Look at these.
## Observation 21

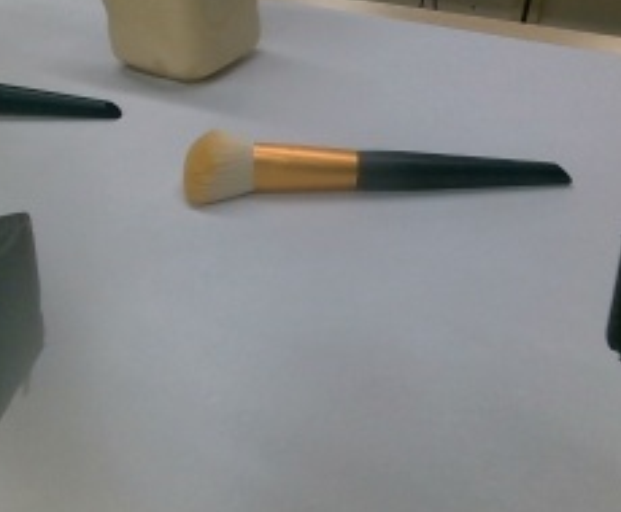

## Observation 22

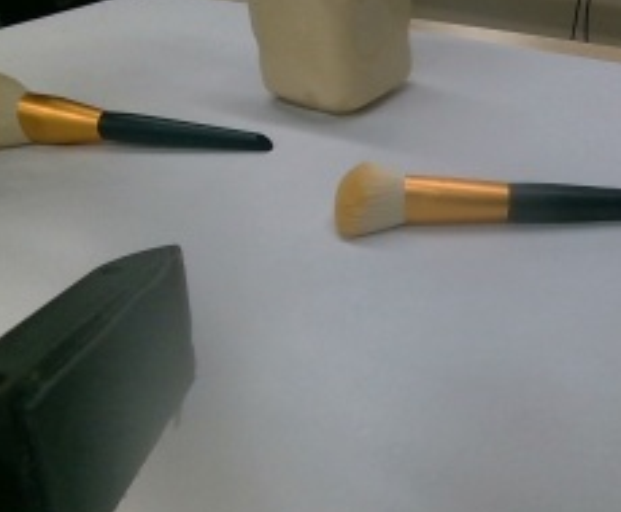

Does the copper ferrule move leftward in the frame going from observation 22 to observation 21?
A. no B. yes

B

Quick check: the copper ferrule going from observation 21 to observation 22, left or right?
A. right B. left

A

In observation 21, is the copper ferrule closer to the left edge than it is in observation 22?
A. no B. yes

B

